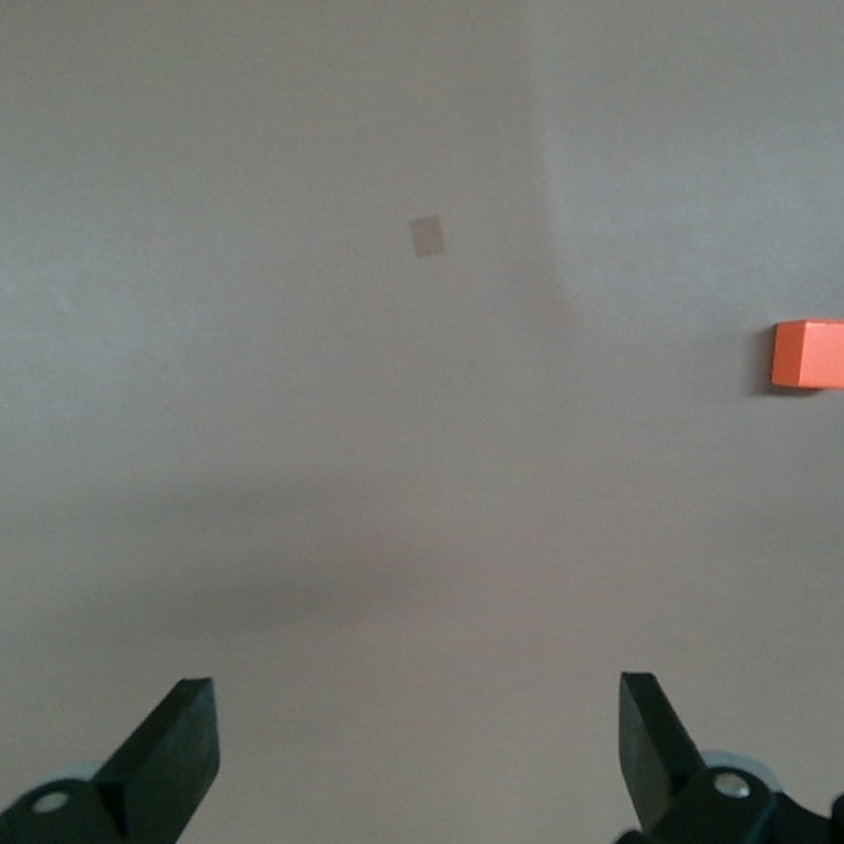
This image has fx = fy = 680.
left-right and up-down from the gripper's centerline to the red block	right: 27 centimetres and up: 9 centimetres
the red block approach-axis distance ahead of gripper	34 centimetres
